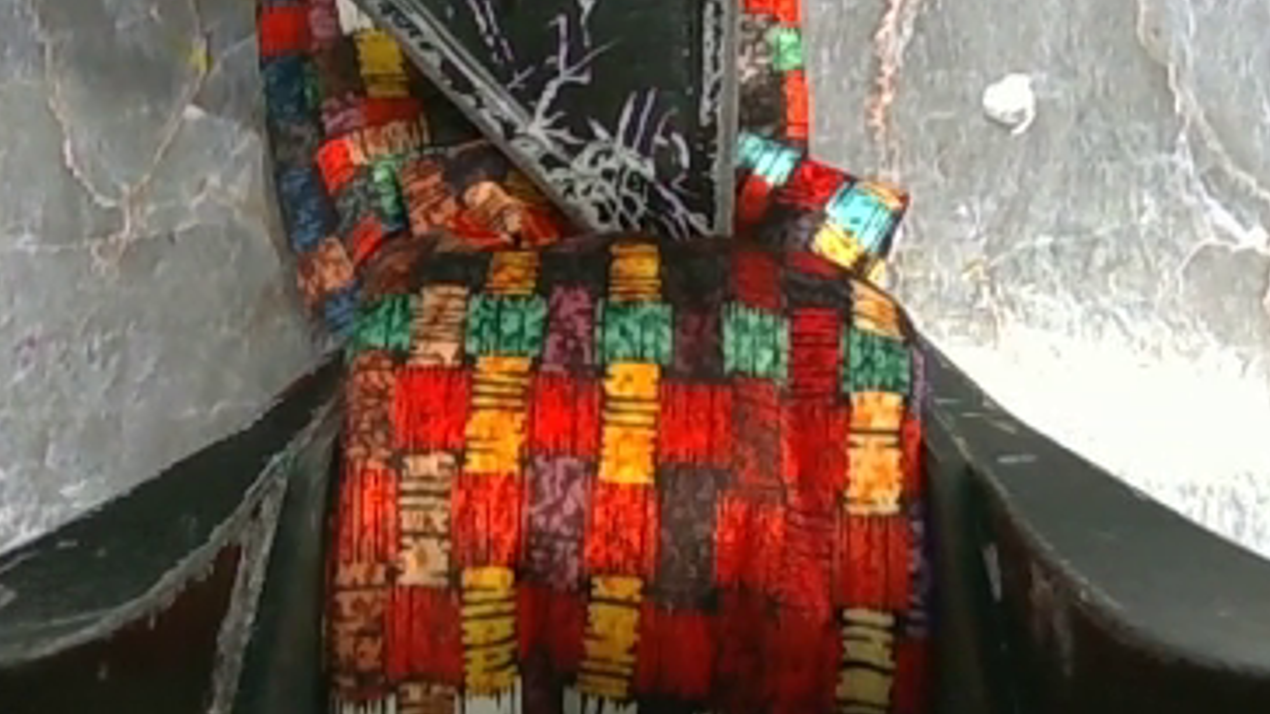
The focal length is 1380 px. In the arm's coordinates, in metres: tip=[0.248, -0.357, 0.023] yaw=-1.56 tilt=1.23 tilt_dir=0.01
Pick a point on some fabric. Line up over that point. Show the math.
Fabric: pixel (628, 586)
Spot straight below the gripper: (638, 345)
Offset right in the picture ≈ 0.000 m
Offset up in the picture ≈ -0.028 m
Picture right, in the arm's axes = (cos(yaw), sin(yaw)) = (cos(-1.56), sin(-1.56)) = (0.011, -1.000)
Picture up, in the arm's axes = (-sin(yaw), cos(yaw)) = (1.000, 0.011)
Move = offset right * picture right + offset up * picture up = 0.000 * (0.011, -1.000) + (-0.028) * (1.000, 0.011) = (-0.028, 0.000) m
New position = tip + move = (0.248, -0.357) + (-0.028, 0.000) = (0.220, -0.357) m
Length of the move = sqrt((-0.028)^2 + 0.000^2) = 0.028 m
Already lined up (within 0.02 m)? 0.028 >= 0.02, so no
